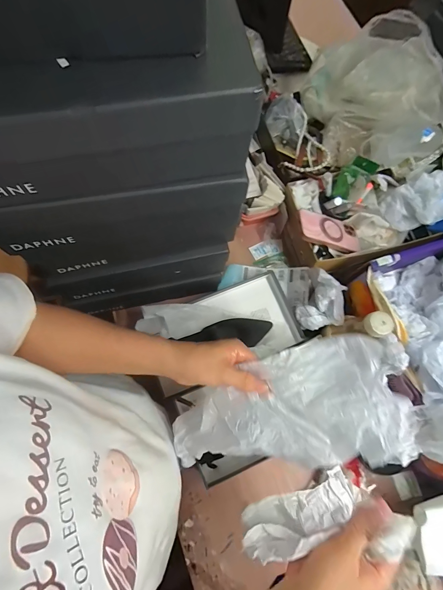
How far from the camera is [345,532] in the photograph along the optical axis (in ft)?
0.987

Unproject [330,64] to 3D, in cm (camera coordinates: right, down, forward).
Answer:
(23.4, -49.6, 68.5)

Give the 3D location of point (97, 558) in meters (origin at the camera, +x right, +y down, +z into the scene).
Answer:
(-0.092, 0.194, 0.218)

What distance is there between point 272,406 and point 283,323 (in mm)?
293

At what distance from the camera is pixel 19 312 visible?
1.025 feet

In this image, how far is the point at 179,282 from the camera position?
591mm

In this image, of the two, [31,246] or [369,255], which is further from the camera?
[369,255]

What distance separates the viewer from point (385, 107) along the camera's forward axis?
0.620 metres

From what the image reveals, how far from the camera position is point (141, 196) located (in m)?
0.323

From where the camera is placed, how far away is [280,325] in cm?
64.7

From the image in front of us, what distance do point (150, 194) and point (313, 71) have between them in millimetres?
608

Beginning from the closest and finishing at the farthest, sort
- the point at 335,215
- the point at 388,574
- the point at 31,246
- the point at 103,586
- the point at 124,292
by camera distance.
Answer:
the point at 103,586 < the point at 388,574 < the point at 31,246 < the point at 124,292 < the point at 335,215

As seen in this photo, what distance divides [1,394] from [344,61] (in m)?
0.847

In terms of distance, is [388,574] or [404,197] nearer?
[388,574]

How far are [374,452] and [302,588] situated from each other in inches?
5.83

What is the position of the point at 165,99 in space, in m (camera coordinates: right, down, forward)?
(-0.042, -0.146, 0.234)

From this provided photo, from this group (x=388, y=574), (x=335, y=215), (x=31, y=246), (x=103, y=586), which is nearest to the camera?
(x=103, y=586)

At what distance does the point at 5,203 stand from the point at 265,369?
1.069ft

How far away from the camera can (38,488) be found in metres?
0.208

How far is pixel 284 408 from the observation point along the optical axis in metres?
0.374

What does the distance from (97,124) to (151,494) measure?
1.161 ft

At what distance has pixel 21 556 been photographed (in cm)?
18.2

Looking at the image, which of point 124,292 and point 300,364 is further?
point 124,292
